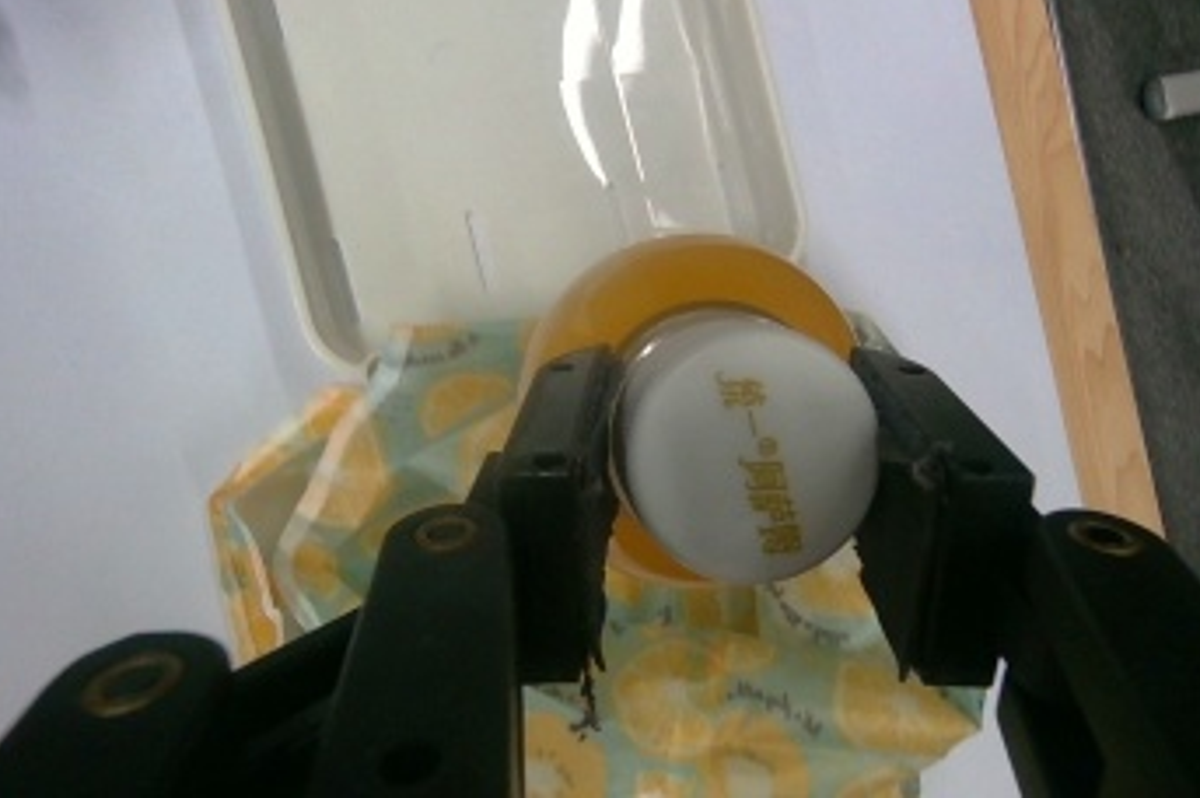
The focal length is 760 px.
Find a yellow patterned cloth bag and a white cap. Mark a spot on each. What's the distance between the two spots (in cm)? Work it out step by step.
Yellow patterned cloth bag: pixel (753, 701), depth ~ 27.8 cm
White cap: pixel (743, 425), depth ~ 8.8 cm
Difference in the image plane ~ 11.6 cm
Depth difference = 27.8 - 8.8 = 19.0 cm
Total distance = sqrt(difference in the image plane**2 + depth difference**2) = sqrt(11.6**2 + 19.0**2) = 22.3 cm
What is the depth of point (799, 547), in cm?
8.9
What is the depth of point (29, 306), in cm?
27.7
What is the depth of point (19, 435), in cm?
27.6
